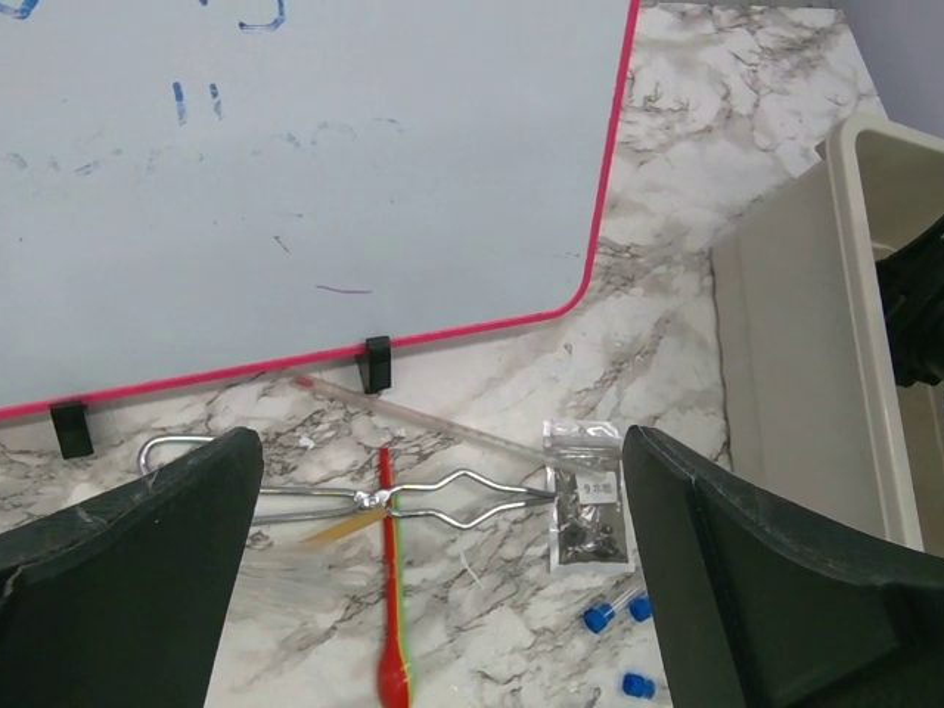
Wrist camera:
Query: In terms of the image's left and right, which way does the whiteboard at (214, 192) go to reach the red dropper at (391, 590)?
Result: right
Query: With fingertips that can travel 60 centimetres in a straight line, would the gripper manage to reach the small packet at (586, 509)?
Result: yes
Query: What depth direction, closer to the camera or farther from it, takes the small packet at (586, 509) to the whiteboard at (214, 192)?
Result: closer
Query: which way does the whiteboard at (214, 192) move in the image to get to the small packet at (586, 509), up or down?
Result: down
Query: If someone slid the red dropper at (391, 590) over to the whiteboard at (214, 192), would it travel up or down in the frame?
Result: up
